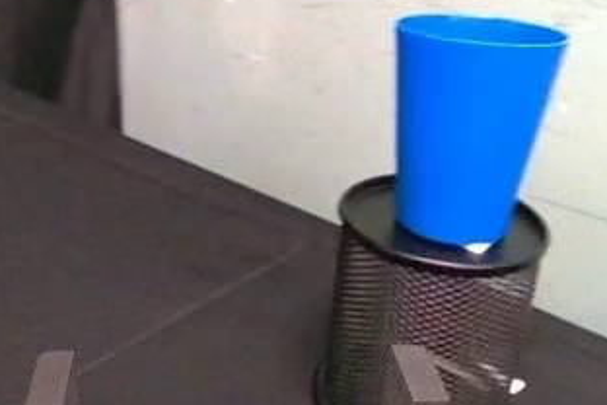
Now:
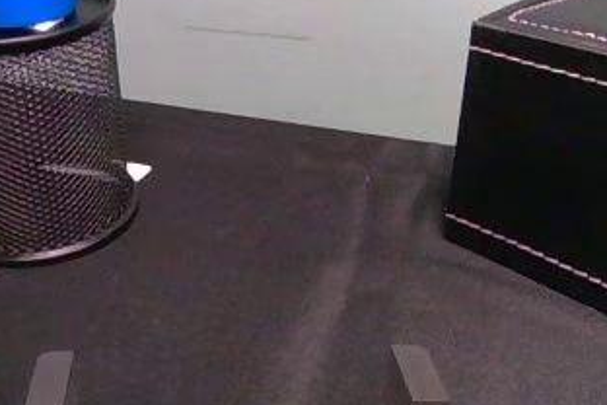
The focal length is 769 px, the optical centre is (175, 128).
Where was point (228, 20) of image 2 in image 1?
[586, 201]
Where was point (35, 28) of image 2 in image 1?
[468, 249]
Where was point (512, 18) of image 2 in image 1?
out of view
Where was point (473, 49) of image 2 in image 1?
out of view
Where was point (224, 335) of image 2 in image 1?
out of view
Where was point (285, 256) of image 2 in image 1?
out of view
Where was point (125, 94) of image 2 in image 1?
hidden
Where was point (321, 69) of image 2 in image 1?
out of view
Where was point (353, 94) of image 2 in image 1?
out of view
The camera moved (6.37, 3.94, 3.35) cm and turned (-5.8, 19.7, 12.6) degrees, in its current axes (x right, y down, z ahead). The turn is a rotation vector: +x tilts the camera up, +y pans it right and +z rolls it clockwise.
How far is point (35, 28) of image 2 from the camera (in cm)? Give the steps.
In image 1: (468, 249)
Lens distortion: small
Corrected for the turn = (468, 249) rotated by (5.8, -19.7, -12.6) degrees = (201, 131)
Shift in x = 201 - 35 = 166 px
Pixels from centre = 201 - 175 = 26 px
Depth = (focal length * move right - pixels from centre * move ahead) / shift = (769 * 6.37 - 26 * 3.35) / 166 = (4898.53 - 87.1) / 166 = 4811.43 / 166 = 29.0 cm
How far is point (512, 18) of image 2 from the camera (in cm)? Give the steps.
In image 1: out of view, so can't triangulate
Depth by eye ≈ 28.0 cm
